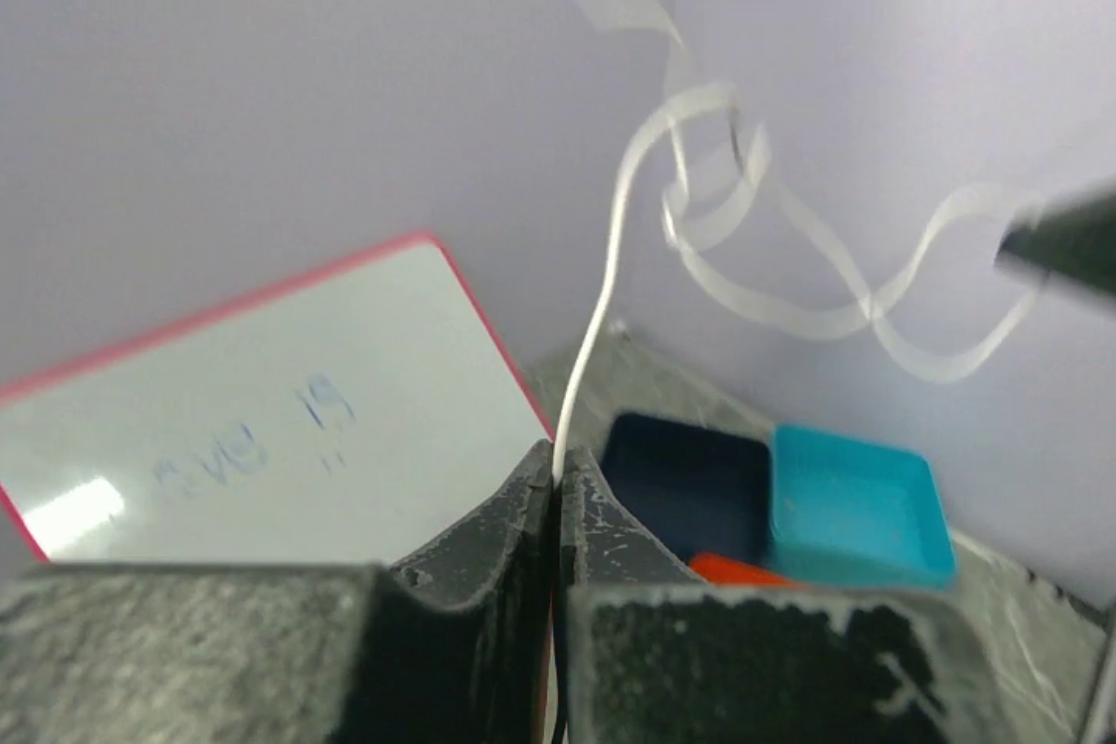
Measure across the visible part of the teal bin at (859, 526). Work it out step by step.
Actual span: about 18.0 cm
Edges: (772, 504), (941, 509)
Apparent span = sqrt((941 - 772)^2 + (509 - 504)^2) = 169 px
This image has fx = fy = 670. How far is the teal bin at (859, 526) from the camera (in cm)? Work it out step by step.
Distance = focal length * actual span / apparent span = 670 * 18.0 / 169 = 71.4 cm
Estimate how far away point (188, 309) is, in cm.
55.4
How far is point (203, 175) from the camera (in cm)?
51.4
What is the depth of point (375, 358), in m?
0.64
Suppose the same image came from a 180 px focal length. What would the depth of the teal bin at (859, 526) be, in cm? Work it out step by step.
Distance = focal length * actual span / apparent span = 180 * 18.0 / 169 = 19.2 cm
